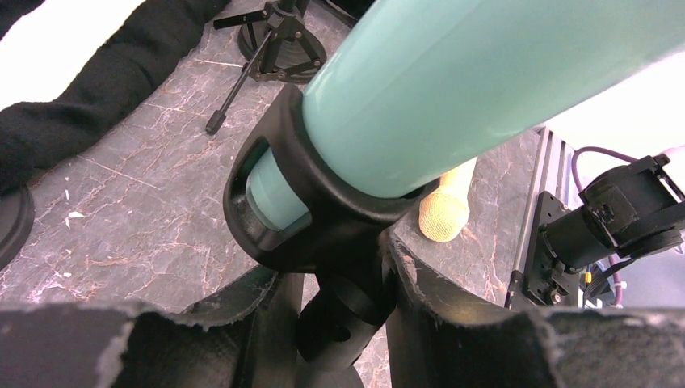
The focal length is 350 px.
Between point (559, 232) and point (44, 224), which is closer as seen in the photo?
point (44, 224)

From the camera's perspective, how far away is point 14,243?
0.671ft

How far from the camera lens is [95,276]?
22.0cm

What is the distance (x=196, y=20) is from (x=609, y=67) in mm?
408

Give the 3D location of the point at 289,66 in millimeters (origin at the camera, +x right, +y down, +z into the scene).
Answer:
(-64, -140, 379)

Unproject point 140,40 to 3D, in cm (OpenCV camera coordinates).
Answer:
(-18.0, -13.3, 29.9)

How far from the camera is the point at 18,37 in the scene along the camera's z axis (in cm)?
25.6

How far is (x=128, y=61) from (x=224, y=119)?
8.6 centimetres

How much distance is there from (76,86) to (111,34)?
0.206 ft

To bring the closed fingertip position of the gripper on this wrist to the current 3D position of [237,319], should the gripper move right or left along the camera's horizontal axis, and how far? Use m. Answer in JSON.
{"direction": "left", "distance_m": 0.017}

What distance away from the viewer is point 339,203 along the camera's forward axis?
0.251 feet

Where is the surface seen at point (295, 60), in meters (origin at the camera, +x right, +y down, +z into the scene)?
(-0.057, -0.146, 0.378)

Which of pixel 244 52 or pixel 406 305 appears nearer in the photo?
pixel 406 305

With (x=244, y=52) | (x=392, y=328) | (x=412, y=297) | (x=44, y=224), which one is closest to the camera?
(x=412, y=297)

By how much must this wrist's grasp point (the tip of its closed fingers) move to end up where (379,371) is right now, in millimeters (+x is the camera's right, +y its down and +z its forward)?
(26, 116, 116)

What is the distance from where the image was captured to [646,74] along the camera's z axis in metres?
0.548

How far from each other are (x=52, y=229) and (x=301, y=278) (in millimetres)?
203

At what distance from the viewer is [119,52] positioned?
28.4cm

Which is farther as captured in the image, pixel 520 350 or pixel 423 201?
pixel 423 201

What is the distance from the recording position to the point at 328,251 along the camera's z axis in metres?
0.093

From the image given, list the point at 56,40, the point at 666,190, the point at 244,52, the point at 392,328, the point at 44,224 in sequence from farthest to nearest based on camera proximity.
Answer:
1. the point at 244,52
2. the point at 666,190
3. the point at 56,40
4. the point at 44,224
5. the point at 392,328

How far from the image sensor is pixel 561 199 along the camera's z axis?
0.532m

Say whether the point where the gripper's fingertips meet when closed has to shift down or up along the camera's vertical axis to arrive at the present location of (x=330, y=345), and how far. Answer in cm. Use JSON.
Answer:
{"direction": "down", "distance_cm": 3.0}

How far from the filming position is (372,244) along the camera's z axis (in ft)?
0.322

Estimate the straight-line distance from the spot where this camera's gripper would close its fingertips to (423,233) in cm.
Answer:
21.8

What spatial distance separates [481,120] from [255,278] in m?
0.068

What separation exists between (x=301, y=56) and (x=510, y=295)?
341 millimetres
